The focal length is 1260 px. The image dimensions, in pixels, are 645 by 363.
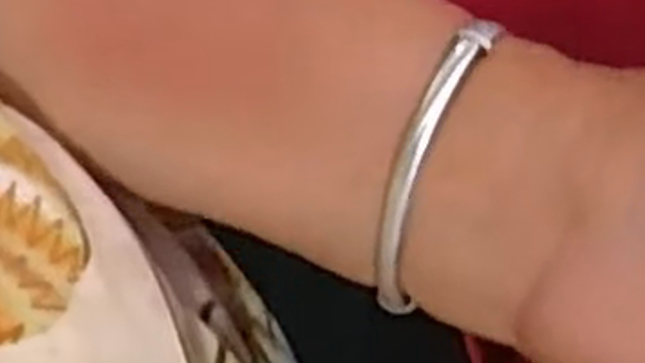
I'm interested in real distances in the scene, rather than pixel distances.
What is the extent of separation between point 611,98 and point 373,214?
0.05 m

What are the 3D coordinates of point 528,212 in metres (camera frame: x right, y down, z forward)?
(0.038, 0.006, 0.232)

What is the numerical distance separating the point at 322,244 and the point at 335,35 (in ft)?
0.17

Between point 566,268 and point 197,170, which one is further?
point 197,170

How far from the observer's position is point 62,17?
0.27 m

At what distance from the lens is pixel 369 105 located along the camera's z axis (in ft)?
0.79

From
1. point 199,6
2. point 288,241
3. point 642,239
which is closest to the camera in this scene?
point 642,239

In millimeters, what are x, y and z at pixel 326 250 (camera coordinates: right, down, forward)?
(1, 15, 271)

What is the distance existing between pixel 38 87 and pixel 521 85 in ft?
0.35

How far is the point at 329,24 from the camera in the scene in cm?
24.2

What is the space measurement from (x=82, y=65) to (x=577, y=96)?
0.11 m

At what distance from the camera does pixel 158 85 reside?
262mm

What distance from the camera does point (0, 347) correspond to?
0.22 meters

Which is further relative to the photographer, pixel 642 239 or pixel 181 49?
pixel 181 49

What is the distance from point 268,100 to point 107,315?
0.05 meters

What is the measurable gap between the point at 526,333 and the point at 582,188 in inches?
1.35

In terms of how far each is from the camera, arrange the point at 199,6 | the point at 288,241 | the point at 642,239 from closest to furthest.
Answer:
1. the point at 642,239
2. the point at 199,6
3. the point at 288,241

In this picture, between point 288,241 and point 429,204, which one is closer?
point 429,204

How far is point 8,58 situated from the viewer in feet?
0.92

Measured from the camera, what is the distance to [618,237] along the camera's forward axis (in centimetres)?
22.8

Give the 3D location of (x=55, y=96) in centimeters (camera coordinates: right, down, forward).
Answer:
(-5.8, -1.9, 27.9)

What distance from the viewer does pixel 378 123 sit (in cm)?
24.2

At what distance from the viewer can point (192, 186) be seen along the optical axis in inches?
10.84
